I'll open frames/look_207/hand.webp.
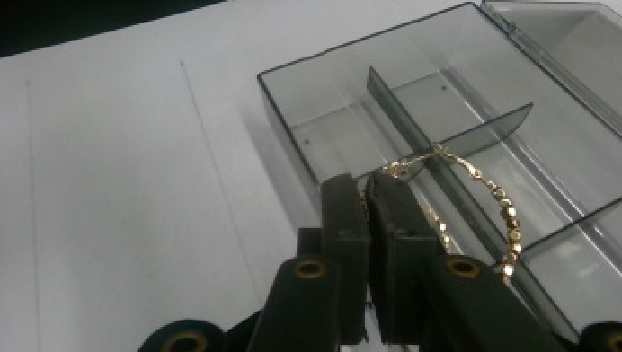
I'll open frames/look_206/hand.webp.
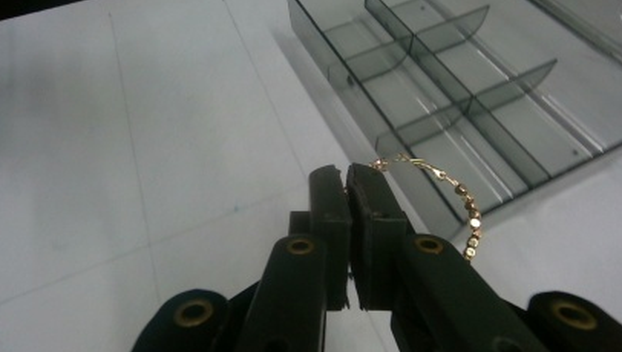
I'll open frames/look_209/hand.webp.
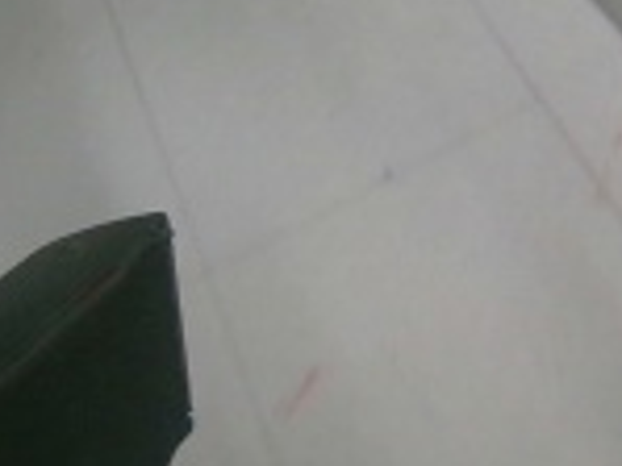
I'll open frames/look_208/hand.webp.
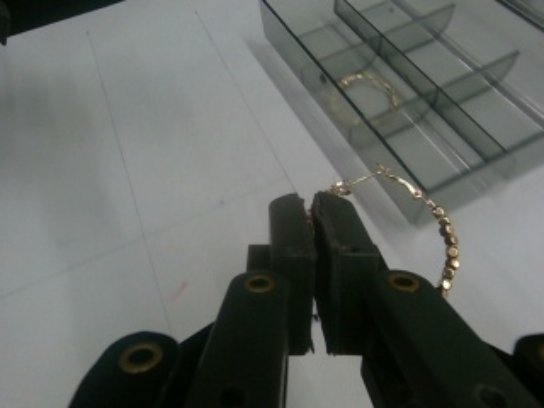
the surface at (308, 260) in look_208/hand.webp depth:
7.4 centimetres
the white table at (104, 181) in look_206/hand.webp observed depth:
20.1 centimetres
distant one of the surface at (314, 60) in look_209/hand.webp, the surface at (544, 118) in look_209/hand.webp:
the surface at (314, 60) in look_209/hand.webp
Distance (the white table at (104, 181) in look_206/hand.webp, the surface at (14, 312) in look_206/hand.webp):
7.7 centimetres
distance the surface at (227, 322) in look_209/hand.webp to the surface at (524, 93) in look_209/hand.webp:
9.2 centimetres
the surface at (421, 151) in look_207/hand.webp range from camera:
18.7 centimetres
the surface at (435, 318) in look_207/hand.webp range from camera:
6.6 centimetres
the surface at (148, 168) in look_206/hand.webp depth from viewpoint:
20.3 centimetres
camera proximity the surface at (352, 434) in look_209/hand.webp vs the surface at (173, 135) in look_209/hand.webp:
the surface at (352, 434) in look_209/hand.webp
